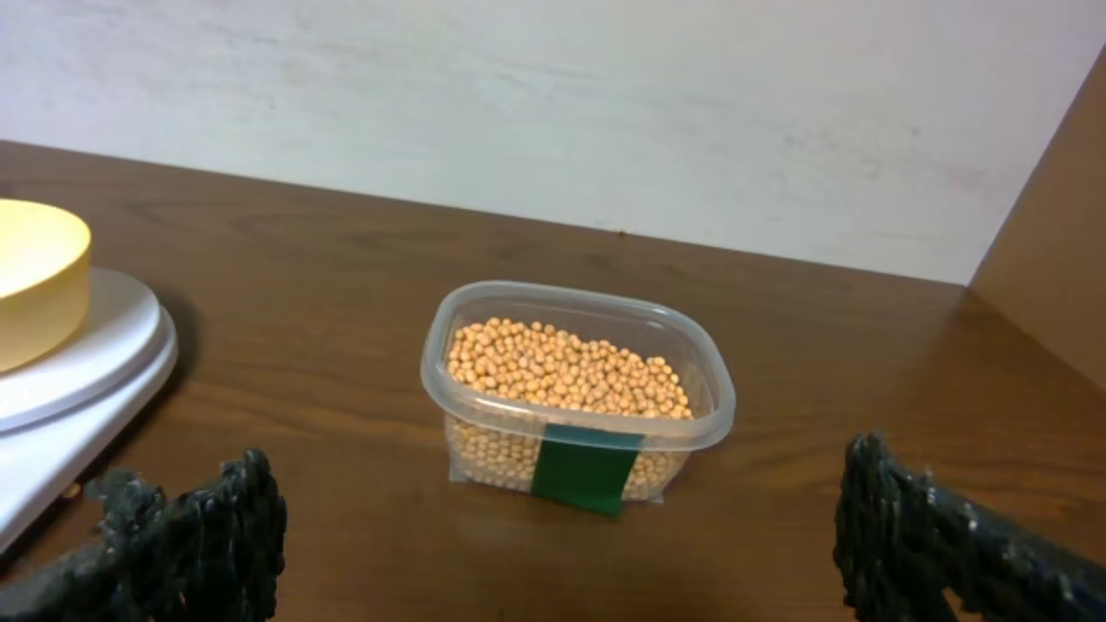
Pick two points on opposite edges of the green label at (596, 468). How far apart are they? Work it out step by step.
True size ≈ 4.5 cm
Edge pixels: (540, 454), (627, 476)
Size in pixels = √((627 − 540)² + (476 − 454)²) = 90 px
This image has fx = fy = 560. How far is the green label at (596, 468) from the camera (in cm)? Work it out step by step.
Distance = focal length × true size ÷ size in pixels = 560 × 4.5 ÷ 90 = 28.0 cm
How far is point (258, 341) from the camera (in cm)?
37.1
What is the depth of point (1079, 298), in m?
0.520
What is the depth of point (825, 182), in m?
0.587
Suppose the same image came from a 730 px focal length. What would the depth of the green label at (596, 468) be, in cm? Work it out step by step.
Distance = focal length × true size ÷ size in pixels = 730 × 4.5 ÷ 90 = 36.5 cm
